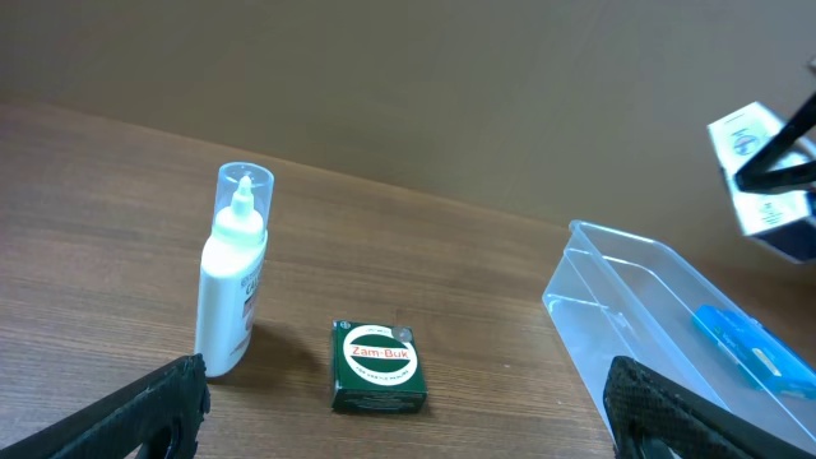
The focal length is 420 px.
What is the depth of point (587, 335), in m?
0.388
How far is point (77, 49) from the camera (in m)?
0.511
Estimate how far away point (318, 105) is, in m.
0.567
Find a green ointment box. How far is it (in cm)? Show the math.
Location: (375, 357)
Edges: (333, 367), (420, 367)
Apparent size = 420 - 333 = 87 px
Real size ≈ 6.2 cm
Depth = focal length · real size / apparent size = 420 · 6.2 / 87 = 29.9 cm
